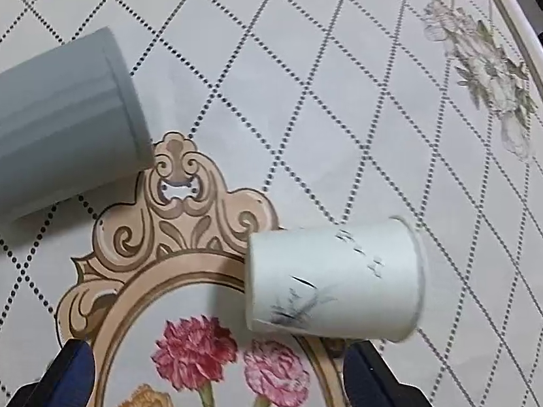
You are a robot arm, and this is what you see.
<question>With scissors working down from the picture's top, which of the grey cup at pixel 55,127 or the white cup at pixel 327,281 do they reach first?</question>
<answer>The grey cup.</answer>
<question>Moving the white cup at pixel 327,281 only sideways to close the gap with the grey cup at pixel 55,127, does it go right or left?</question>
<answer>Left.</answer>
